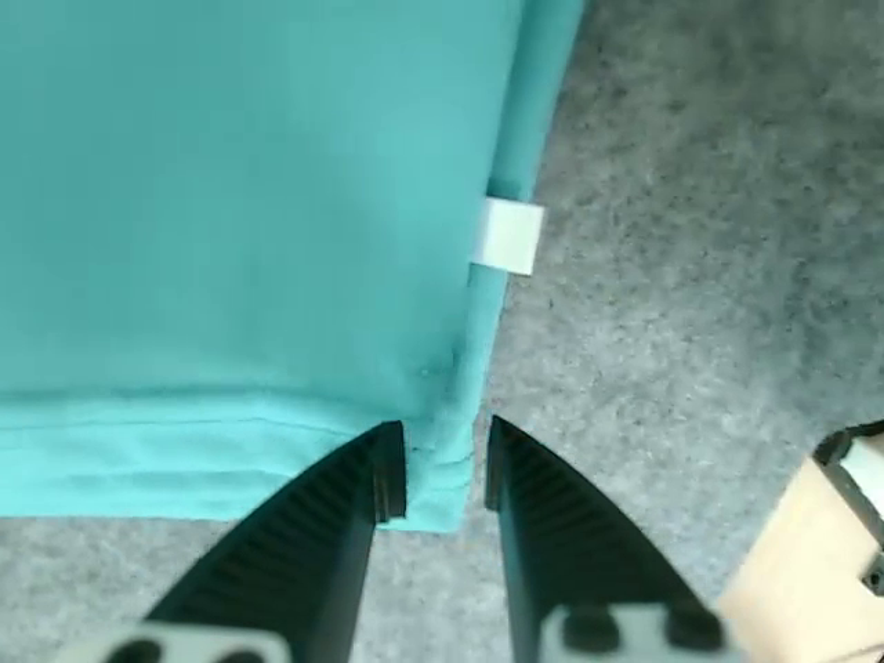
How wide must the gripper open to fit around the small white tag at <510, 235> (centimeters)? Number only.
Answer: 1.2
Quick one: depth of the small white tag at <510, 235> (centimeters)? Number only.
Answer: 12.5
